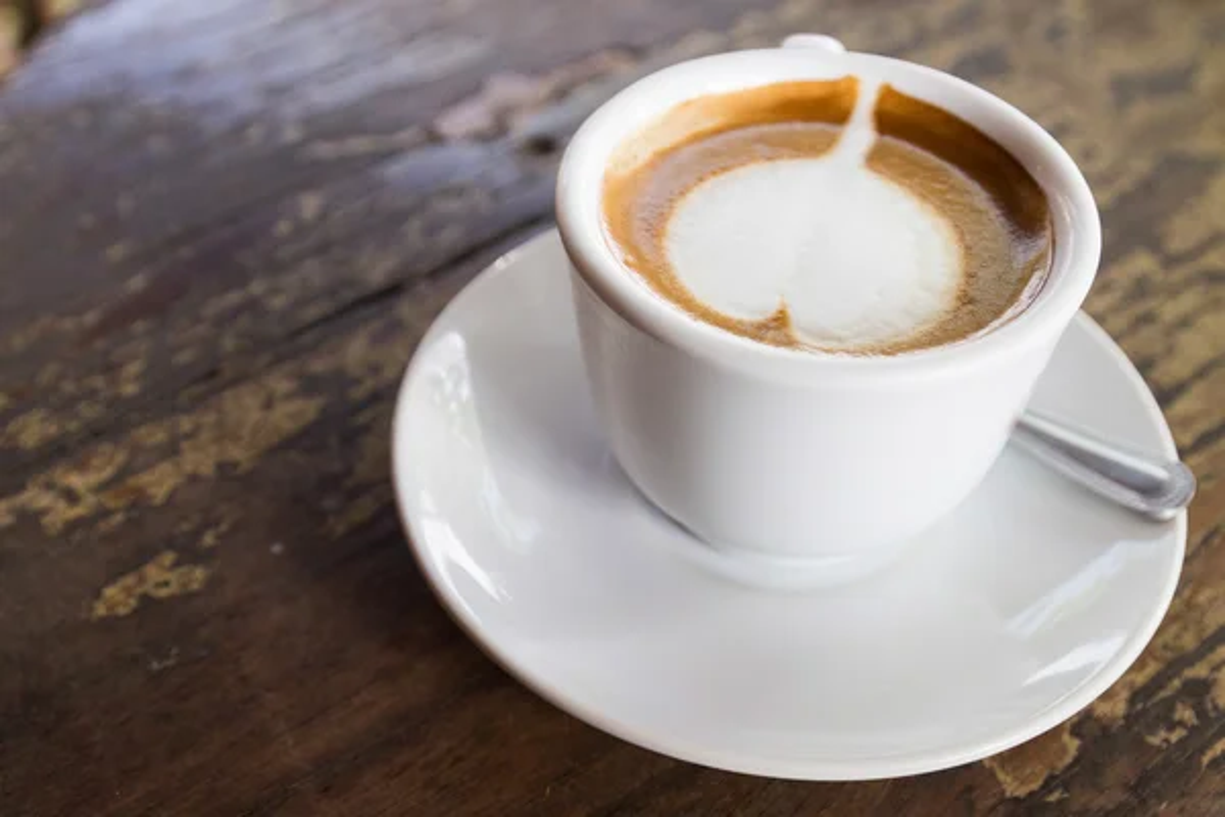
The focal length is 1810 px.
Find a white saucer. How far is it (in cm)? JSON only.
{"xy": [738, 644], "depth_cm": 31.6}
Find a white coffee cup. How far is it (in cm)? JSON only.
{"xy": [795, 403], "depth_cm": 29.2}
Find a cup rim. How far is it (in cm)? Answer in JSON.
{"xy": [805, 360], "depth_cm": 28.9}
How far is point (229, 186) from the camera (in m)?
0.430
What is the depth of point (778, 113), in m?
0.361
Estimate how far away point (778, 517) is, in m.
0.319
